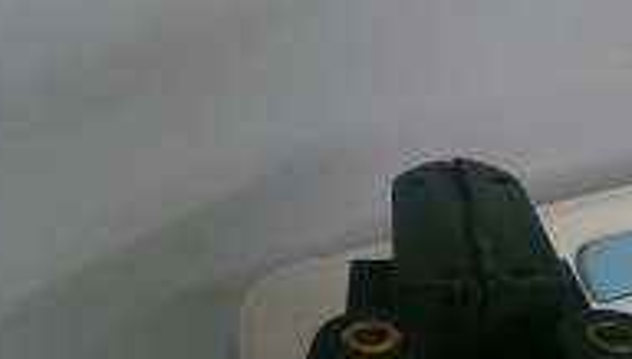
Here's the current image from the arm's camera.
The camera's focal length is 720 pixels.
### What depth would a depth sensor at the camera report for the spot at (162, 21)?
Around 177 millimeters.

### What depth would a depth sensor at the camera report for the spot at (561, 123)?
Around 180 millimeters.

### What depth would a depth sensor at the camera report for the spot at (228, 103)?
Around 172 millimeters.

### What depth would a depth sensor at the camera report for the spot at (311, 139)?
Around 171 millimeters.

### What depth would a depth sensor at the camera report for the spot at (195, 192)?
Around 164 millimeters.

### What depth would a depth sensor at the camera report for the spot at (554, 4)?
Around 192 millimeters.

